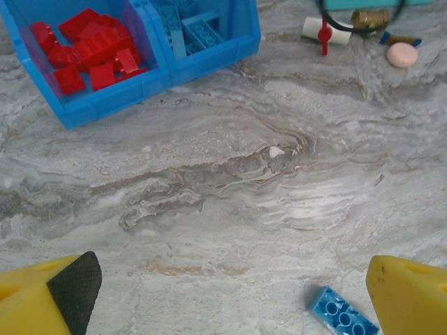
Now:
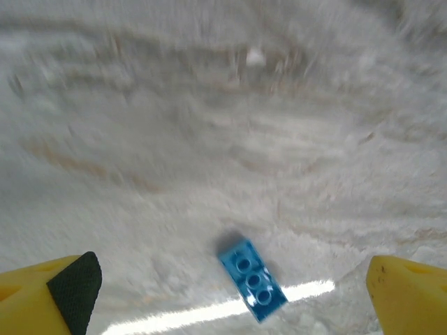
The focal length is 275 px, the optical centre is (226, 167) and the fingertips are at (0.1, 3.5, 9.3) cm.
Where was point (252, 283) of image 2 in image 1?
[344, 321]
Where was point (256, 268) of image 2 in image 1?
[343, 308]
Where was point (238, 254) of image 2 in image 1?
[323, 301]
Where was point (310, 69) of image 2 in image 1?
[316, 145]
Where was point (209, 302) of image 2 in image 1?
out of view
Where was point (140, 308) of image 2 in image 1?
out of view
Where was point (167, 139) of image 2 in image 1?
[236, 229]
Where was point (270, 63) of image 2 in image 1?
[287, 151]
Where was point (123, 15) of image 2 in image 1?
[179, 156]
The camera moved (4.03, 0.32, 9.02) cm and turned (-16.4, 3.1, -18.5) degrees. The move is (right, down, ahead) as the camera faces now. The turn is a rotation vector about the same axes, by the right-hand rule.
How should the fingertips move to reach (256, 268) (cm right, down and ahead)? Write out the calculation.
Match in image 1: (343, 308)
Lens distortion: small
Without the rotation = (343, 308) rotated by (16.4, -3.1, 18.5) degrees = (282, 242)
Disparity in x = 282 - 256 = 26 px
Pixels from centre = 282 - 226 = 56 px
Depth = (focal length * move right - pixels from centre * move ahead) / disparity = (275 * 4.03 - 56 * 9.02) / 26 = (1108.25 - 505.12) / 26 = 603.13 / 26 = 23.2 cm
Right of the camera = (x - centre x) * depth / focal length = (256 - 226) * 23.2 / 275 = 2.5 cm
Down from the camera = (y - centre y) * depth / focal length = (268 - 167) * 23.2 / 275 = 8.5 cm
Offset = (right, down, depth) - fingertips = (2.5, 8.5, 23.2) - (0.1, 3.5, 9.3) = (2.4, 5.0, 13.9) cm
Between the fingers? no
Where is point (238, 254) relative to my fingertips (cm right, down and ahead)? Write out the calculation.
Match in image 1: (323, 301)
Lens distortion: small
Without the rotation = (323, 301) rotated by (16.4, -3.1, 18.5) degrees = (268, 232)
Disparity in x = 268 - 238 = 30 px
Pixels from centre = 268 - 226 = 42 px
Depth = (focal length * move right - pixels from centre * move ahead) / disparity = (275 * 4.03 - 42 * 9.02) / 30 = (1108.25 - 378.84) / 30 = 729.41 / 30 = 24.3 cm
Right of the camera = (x - centre x) * depth / focal length = (238 - 226) * 24.3 / 275 = 1.1 cm
Down from the camera = (y - centre y) * depth / focal length = (254 - 167) * 24.3 / 275 = 7.7 cm
Offset = (right, down, depth) - fingertips = (1.1, 7.7, 24.3) - (0.1, 3.5, 9.3) = (1.0, 4.2, 15.0) cm
Between the fingers? no
